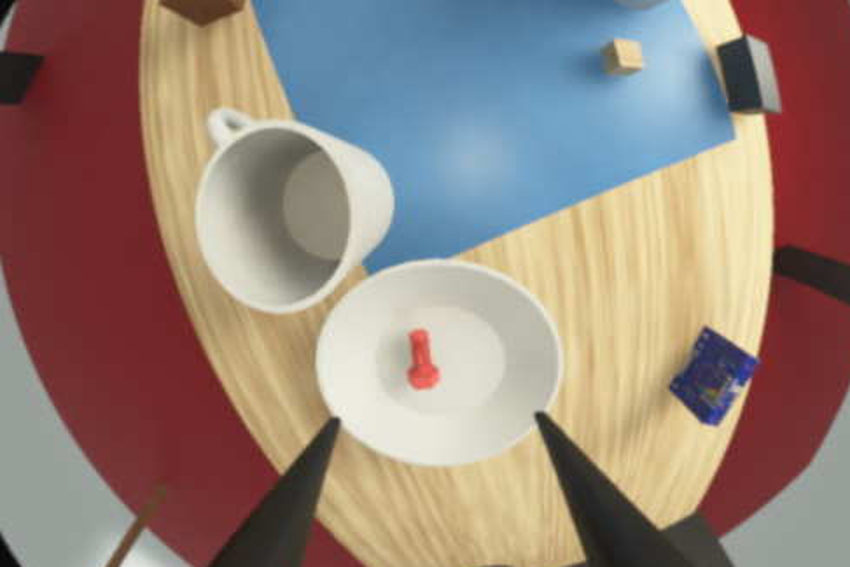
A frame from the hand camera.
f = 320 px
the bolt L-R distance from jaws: 0.3 in to the left
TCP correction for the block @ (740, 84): 9.3 in to the right; 8.4 in up
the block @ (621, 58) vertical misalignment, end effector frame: 7.7 in up
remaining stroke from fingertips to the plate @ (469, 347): 2.7 in
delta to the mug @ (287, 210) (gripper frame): 3.6 in to the left; 3.8 in up; 2.7 in forward
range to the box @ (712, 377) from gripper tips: 8.8 in
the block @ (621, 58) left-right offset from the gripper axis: 4.4 in to the right
